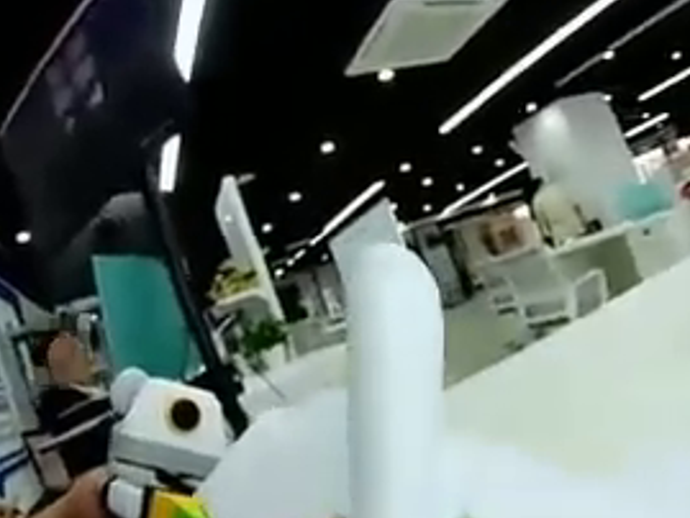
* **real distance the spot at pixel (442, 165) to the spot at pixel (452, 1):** 2.45 metres
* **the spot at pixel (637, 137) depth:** 5.18 metres
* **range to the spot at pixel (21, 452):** 3.45 metres
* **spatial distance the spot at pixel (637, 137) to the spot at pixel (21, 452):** 6.59 metres
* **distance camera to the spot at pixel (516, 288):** 3.65 metres
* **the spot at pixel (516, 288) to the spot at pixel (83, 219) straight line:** 3.20 metres
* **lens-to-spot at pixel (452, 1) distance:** 3.07 metres
